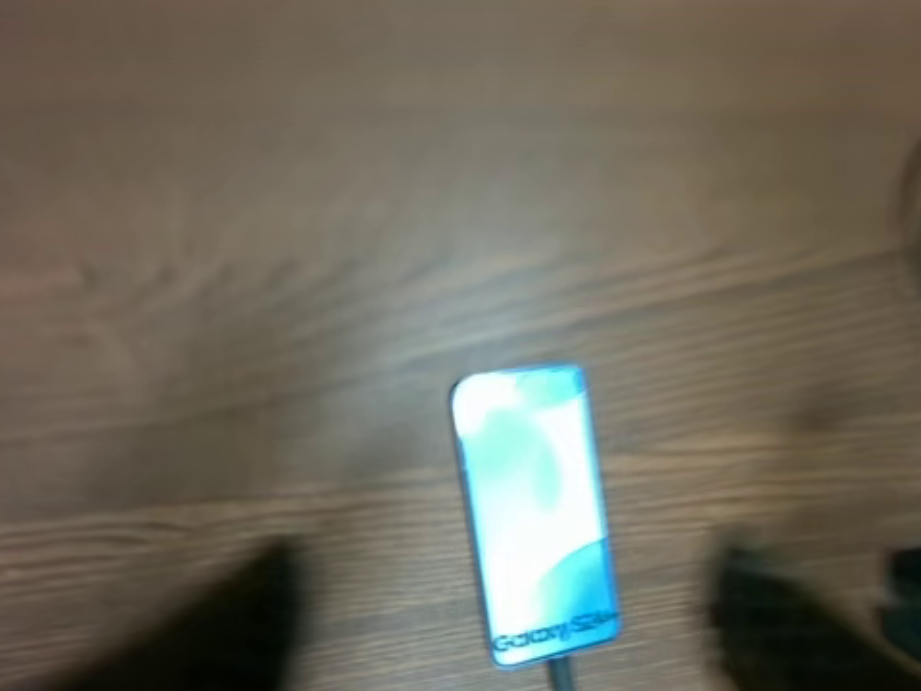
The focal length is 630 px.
Hey, is the hand aimed at the phone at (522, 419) to within about 0.05 m? (yes/no) -> no
How far forward is the phone, measured from the fingertips along where the gripper points? Give it in metres. Use a full sentence. -> Only counting the approach direction, the phone is forward of the fingertip plane by 0.226 m.
